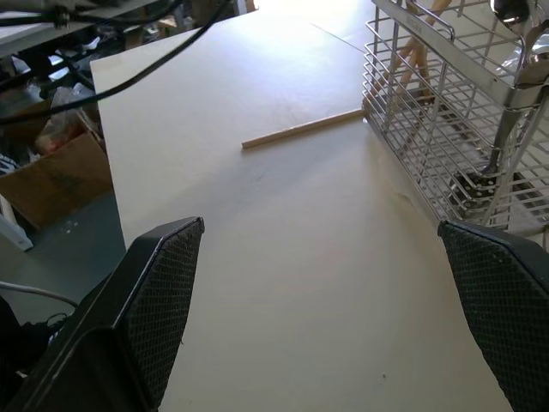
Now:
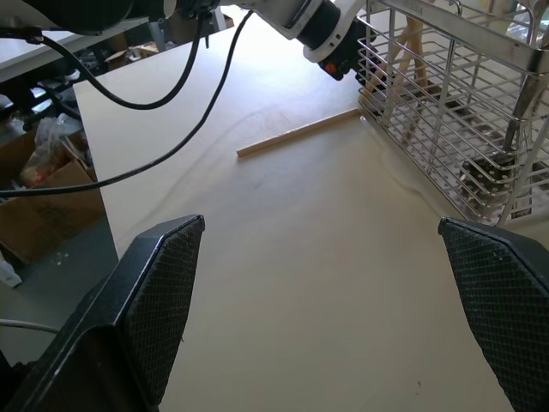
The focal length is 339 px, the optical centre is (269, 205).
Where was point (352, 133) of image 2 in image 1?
[355, 134]
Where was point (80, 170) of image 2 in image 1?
[93, 142]
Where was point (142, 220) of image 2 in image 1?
[148, 203]
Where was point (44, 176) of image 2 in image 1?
[58, 145]
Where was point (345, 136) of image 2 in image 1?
[347, 135]
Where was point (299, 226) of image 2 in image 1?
[293, 221]
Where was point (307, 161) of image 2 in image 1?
[308, 158]
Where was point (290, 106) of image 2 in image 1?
[298, 100]
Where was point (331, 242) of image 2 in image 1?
[321, 239]
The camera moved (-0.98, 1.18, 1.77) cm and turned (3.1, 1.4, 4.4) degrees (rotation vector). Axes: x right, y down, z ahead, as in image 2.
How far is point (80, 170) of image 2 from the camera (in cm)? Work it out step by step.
Match in image 1: (93, 142)
Lens distortion: small
With the camera's turn undone = (93, 142) rotated by (-3.1, -1.4, -4.4) degrees = (80, 174)
Disparity in y = 174 − 170 = 4 px, too small to triangulate
Depth ≈ 124.9 cm
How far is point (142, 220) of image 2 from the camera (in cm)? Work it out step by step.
Match in image 1: (148, 203)
Lens distortion: small
With the camera's turn undone = (148, 203) rotated by (-3.1, -1.4, -4.4) degrees = (139, 231)
Disparity in y = 231 − 220 = 11 px
Pixels from centre = 231 − 205 = 26 px
Depth = (focal length × move down − pixels from centre × move ahead) ÷ disparity = (339 × 1.18 − 26 × 1.77) ÷ 11 = (400.02 − 46.02) ÷ 11 = 354 ÷ 11 = 32.2 cm
